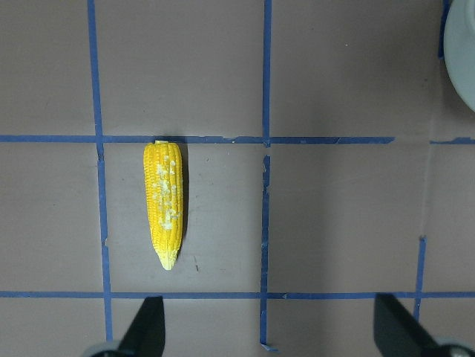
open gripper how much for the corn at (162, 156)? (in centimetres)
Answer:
4.8 centimetres
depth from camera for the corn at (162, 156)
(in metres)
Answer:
0.449 metres
